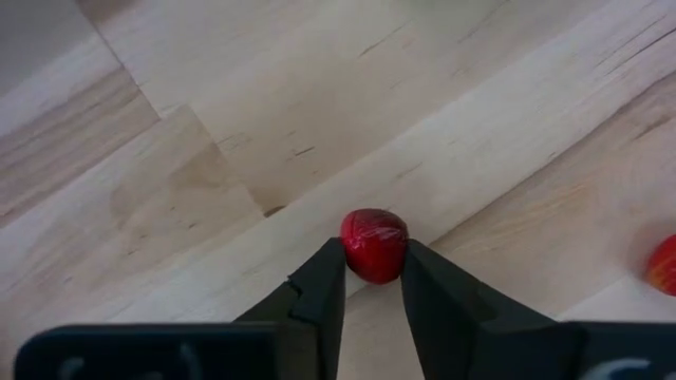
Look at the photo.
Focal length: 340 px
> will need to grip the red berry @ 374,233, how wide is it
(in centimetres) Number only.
1.7
